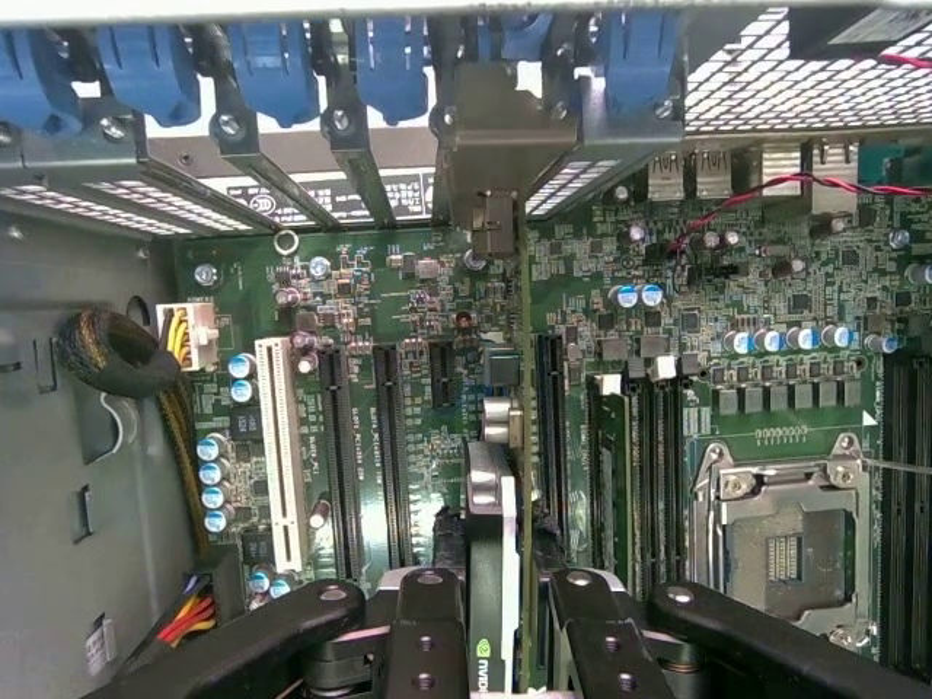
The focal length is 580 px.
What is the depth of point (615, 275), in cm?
22.3
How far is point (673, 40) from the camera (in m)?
0.096
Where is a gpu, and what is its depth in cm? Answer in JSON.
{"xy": [492, 503], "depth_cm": 13.8}
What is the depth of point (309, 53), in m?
0.098
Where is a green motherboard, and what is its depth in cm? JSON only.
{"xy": [393, 291], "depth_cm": 21.9}
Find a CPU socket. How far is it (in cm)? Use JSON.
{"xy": [779, 546], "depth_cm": 23.5}
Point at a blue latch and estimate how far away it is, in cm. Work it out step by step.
Position in the image: (372, 66)
Edge pixels: (356, 72), (423, 68)
Size in the image = √((423 − 356)² + (72 − 68)²) = 67 px
Real size ≈ 1.1 cm
Distance from the camera = focal length × real size / size in the image = 580 × 1.1 / 67 = 9.5 cm
